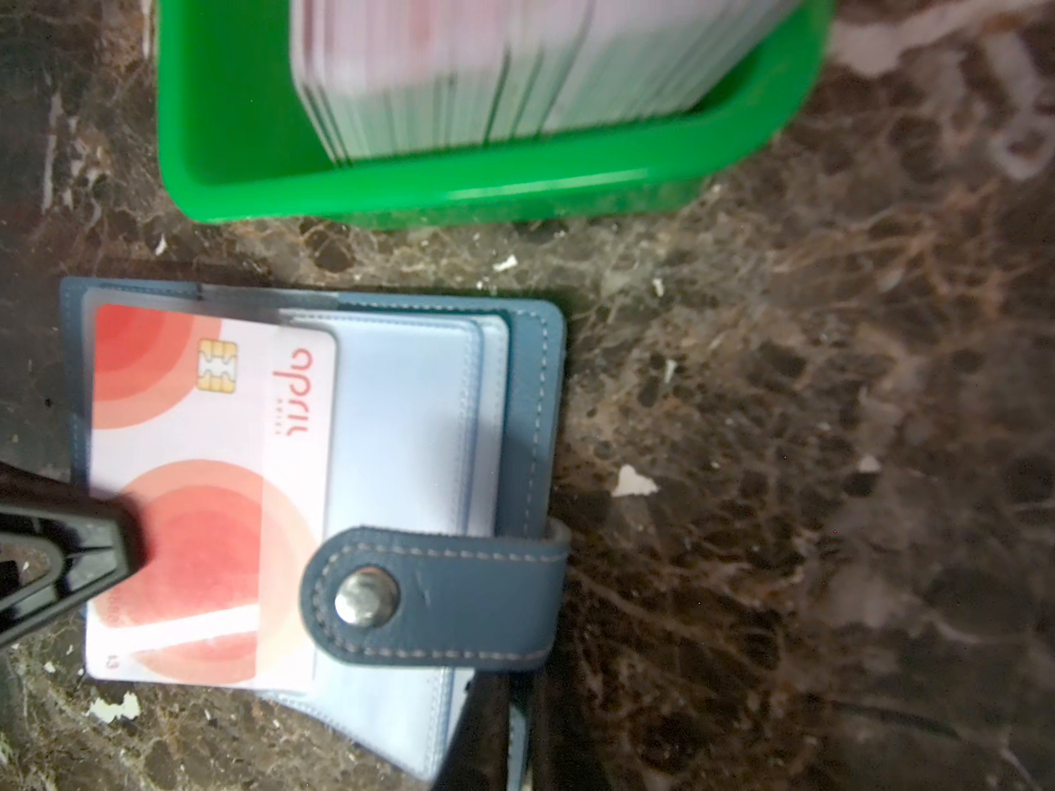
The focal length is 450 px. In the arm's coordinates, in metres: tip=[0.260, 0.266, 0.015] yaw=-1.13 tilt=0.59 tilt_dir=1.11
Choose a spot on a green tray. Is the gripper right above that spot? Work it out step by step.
Green tray: at (246, 166)
Where the gripper would land: (526, 648)
Gap right in the image: about -0.039 m
Gap up in the image: about 0.089 m
Image right, in the arm's axes = (cos(yaw), sin(yaw)) = (cos(-1.13), sin(-1.13)) = (0.427, -0.904)
Image up, in the arm's axes = (-sin(yaw), cos(yaw)) = (0.904, 0.427)
Move = gap right * image right + gap up * image up = -0.039 * (0.427, -0.904) + 0.089 * (0.904, 0.427) = (0.064, 0.073) m
Target = tip + move = (0.260, 0.266) + (0.064, 0.073) = (0.324, 0.339) m
Length of the move = sqrt(0.064^2 + 0.073^2) = 0.097 m
Lined up (within 0.02 m)? 0.097 >= 0.02, so no
